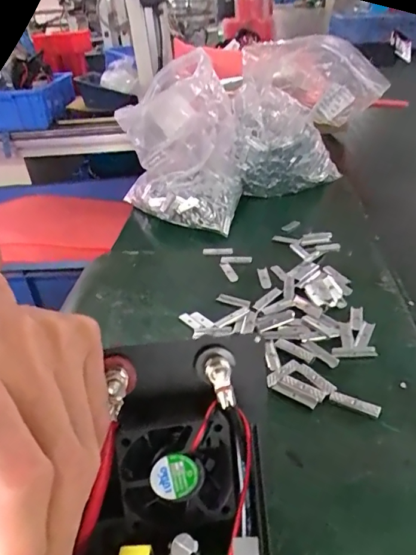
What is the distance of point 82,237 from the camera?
99.9 cm

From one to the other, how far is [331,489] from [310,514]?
0.70 inches

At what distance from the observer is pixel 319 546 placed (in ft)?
0.67

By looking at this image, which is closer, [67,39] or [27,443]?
[27,443]

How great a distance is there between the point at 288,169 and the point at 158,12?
0.44 m

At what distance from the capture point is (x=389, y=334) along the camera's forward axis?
0.32m

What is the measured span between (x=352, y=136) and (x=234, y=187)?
0.27 metres

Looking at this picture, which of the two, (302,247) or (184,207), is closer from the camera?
(302,247)

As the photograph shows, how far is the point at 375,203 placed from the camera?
797 millimetres

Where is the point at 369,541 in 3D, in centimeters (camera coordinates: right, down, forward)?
(7.6, 12.4, 20.3)

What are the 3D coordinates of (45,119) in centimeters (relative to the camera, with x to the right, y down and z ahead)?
(-33.4, -32.3, 88.3)

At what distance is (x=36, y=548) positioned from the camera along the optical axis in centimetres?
12.5

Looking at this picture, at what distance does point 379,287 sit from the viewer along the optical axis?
0.37 metres

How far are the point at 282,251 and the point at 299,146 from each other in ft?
0.40

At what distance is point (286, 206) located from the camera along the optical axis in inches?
21.34

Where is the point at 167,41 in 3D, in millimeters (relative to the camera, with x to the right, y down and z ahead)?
(-73, -420, 766)

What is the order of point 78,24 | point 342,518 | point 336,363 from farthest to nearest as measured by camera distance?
point 78,24, point 336,363, point 342,518

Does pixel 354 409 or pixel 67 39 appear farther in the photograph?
pixel 67 39

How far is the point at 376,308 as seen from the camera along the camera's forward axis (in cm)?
34.2

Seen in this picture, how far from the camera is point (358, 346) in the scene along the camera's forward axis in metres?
0.31

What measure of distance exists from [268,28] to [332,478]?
4.777 ft

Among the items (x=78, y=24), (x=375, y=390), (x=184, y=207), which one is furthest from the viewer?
(x=78, y=24)

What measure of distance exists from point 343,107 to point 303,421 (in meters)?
0.38
